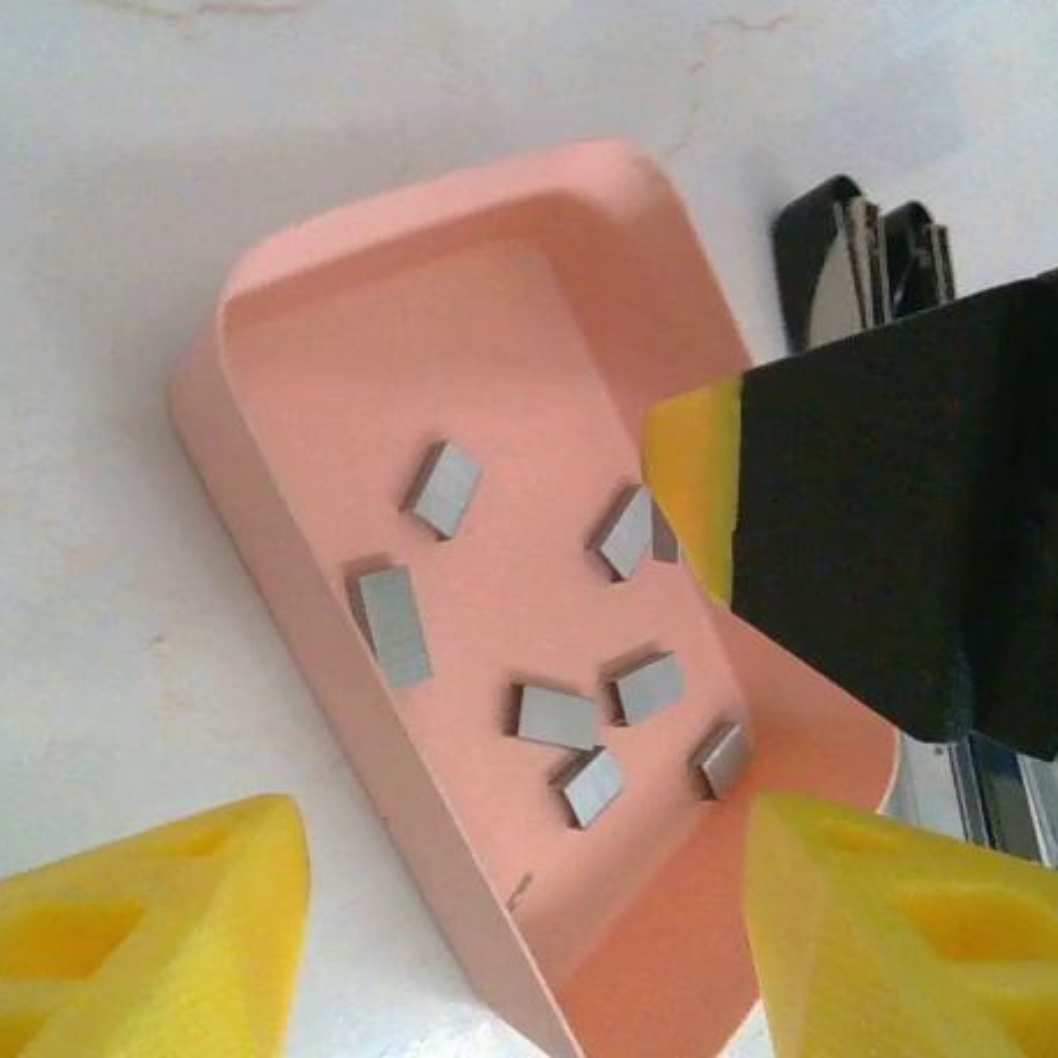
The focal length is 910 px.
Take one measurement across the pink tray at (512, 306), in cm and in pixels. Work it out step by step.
Actual size ~ 18.1 cm
Edge pixels: (374, 199), (751, 1007)
Apparent size = sqrt((751 - 374)**2 + (1007 - 199)**2) = 892 px
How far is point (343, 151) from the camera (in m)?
0.21
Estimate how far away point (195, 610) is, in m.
0.18
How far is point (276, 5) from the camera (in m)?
0.21
